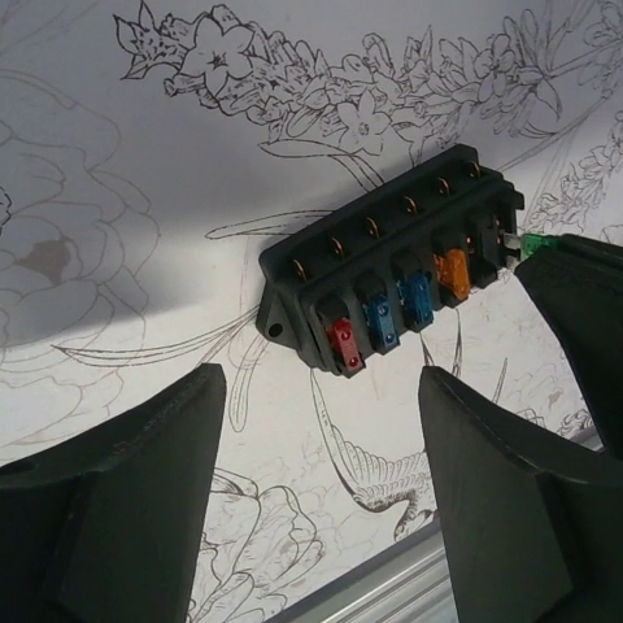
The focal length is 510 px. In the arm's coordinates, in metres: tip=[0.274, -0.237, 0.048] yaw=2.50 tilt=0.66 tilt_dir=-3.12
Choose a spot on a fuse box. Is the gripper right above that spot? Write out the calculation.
Fuse box: pixel (367, 275)
Spot straight below the gripper: (248, 317)
Gap right in the image: about 0.031 m
Gap up in the image: about 0.020 m
Image right, in the arm's axes = (cos(yaw), sin(yaw)) = (cos(2.50), sin(2.50)) = (-0.801, 0.598)
Image up, in the arm's axes = (-sin(yaw), cos(yaw)) = (-0.598, -0.801)
Move = gap right * image right + gap up * image up = 0.031 * (-0.801, 0.598) + 0.020 * (-0.598, -0.801) = (-0.037, 0.003) m
Target = tip + move = (0.274, -0.237) + (-0.037, 0.003) = (0.237, -0.234) m
Length of the move = sqrt((-0.037)^2 + 0.003^2) = 0.037 m
Lined up (within 0.02 m)? 0.037 >= 0.02, so no
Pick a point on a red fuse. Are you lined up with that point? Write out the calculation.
Red fuse: pixel (342, 336)
Spot straight below the gripper: (248, 317)
Gap right in the image: about 0.018 m
Gap up in the image: about 0.004 m
Image right, in the arm's axes = (cos(yaw), sin(yaw)) = (cos(2.50), sin(2.50)) = (-0.801, 0.598)
Image up, in the arm's axes = (-sin(yaw), cos(yaw)) = (-0.598, -0.801)
Move = gap right * image right + gap up * image up = 0.018 * (-0.801, 0.598) + 0.004 * (-0.598, -0.801) = (-0.017, 0.008) m
Target = tip + move = (0.274, -0.237) + (-0.017, 0.008) = (0.257, -0.229) m
Length of the move = sqrt((-0.017)^2 + 0.008^2) = 0.019 m
Lined up (within 0.02 m)? 0.019 < 0.02, so yes
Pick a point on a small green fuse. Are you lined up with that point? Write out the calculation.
Small green fuse: pixel (531, 240)
Spot straight below the gripper: (248, 317)
Gap right in the image: about 0.080 m
Gap up in the image: about 0.030 m
Image right, in the arm's axes = (cos(yaw), sin(yaw)) = (cos(2.50), sin(2.50)) = (-0.801, 0.598)
Image up, in the arm's axes = (-sin(yaw), cos(yaw)) = (-0.598, -0.801)
Move = gap right * image right + gap up * image up = 0.080 * (-0.801, 0.598) + 0.030 * (-0.598, -0.801) = (-0.082, 0.024) m
Target = tip + move = (0.274, -0.237) + (-0.082, 0.024) = (0.192, -0.213) m
Length of the move = sqrt((-0.082)^2 + 0.024^2) = 0.085 m
Lined up (within 0.02 m)? 0.085 >= 0.02, so no
